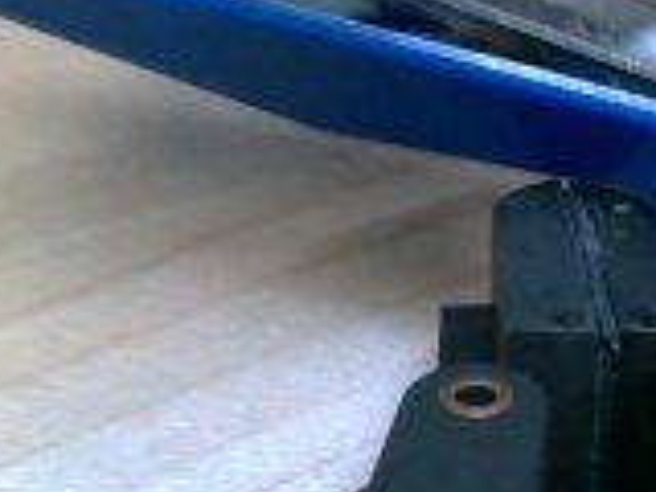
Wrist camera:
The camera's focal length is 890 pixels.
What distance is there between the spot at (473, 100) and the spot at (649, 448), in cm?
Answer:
4.2 cm
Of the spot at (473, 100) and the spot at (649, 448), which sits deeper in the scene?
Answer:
the spot at (473, 100)
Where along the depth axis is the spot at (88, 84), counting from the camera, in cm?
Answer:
12.6 cm
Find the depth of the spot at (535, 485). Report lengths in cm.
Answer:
4.6 cm
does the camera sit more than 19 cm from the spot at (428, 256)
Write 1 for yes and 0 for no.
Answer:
0
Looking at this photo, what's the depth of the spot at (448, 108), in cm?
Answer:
9.2 cm
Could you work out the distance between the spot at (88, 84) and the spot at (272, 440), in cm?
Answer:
5.6 cm
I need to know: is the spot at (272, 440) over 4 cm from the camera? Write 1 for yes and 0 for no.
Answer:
1
